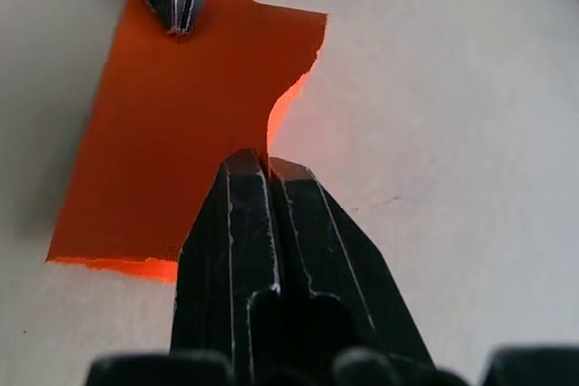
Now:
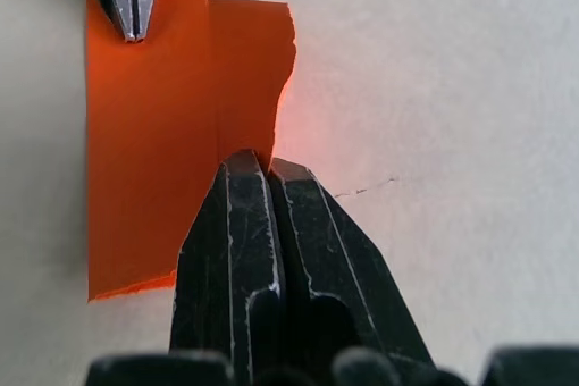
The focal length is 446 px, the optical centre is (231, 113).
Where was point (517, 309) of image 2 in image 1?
[481, 315]
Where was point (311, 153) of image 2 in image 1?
[333, 164]
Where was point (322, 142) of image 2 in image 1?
[342, 155]
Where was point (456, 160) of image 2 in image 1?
[440, 188]
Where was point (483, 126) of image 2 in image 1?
[458, 162]
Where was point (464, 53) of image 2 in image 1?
[446, 97]
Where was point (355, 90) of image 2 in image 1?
[367, 112]
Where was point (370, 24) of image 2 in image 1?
[377, 55]
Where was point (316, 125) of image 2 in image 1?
[336, 139]
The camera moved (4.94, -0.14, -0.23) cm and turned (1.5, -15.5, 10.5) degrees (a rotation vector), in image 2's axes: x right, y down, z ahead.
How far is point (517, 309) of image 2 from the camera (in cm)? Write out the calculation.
Match in image 1: (481, 315)
Lens distortion: small
Without the rotation = (481, 315) rotated by (-1.5, 15.5, -10.5) degrees = (725, 306)
Disparity in x = 725 − 517 = 208 px
Pixels from centre = 725 − 231 = 494 px
Depth = (focal length × move right − pixels from centre × move ahead) / disparity = (446 × 4.94 − 494 × (-0.23)) / 208 = (2203.24 − (-113.62)) / 208 = 2316.86 / 208 = 11.1 cm
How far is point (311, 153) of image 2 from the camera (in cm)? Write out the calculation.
Match in image 1: (333, 164)
Lens distortion: small
Without the rotation = (333, 164) rotated by (-1.5, 15.5, -10.5) degrees = (482, 149)
Disparity in x = 482 − 311 = 171 px
Pixels from centre = 482 − 231 = 251 px
Depth = (focal length × move right − pixels from centre × move ahead) / disparity = (446 × 4.94 − 251 × (-0.23)) / 171 = (2203.24 − (-57.73)) / 171 = 2260.97 / 171 = 13.2 cm
